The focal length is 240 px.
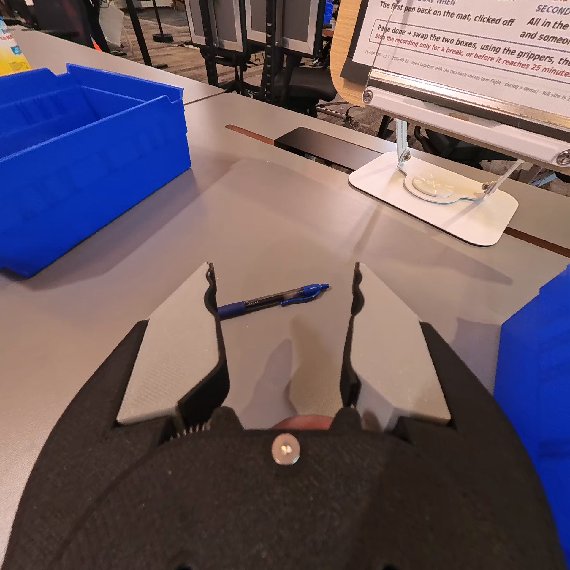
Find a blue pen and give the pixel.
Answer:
[272,301]

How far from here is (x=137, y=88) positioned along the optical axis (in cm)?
33.9

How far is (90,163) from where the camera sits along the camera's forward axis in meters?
0.251

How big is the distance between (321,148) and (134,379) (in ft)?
1.632

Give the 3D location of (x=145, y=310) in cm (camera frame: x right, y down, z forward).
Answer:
(-13.4, 2.4, 22.9)

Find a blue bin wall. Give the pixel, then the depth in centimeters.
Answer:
(539, 385), 15.4 centimeters

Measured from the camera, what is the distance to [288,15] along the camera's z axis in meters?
0.618

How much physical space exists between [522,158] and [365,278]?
23.7cm

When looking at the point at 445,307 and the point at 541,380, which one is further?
the point at 445,307

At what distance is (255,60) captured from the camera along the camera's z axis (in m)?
3.265

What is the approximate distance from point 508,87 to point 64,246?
0.458 m

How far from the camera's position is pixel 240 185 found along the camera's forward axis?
0.368 metres

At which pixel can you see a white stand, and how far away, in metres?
(432,197), 0.359 metres

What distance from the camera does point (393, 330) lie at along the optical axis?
0.085 m

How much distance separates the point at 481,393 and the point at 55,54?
4.350 feet

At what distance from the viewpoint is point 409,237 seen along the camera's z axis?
1.025 ft

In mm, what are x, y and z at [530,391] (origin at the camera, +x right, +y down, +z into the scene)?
(165, 71, 161)

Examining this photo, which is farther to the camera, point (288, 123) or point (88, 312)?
point (288, 123)

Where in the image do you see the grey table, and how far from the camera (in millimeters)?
(277, 221), 319 millimeters

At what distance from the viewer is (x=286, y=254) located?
0.284 meters

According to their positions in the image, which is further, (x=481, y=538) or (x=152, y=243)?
(x=152, y=243)
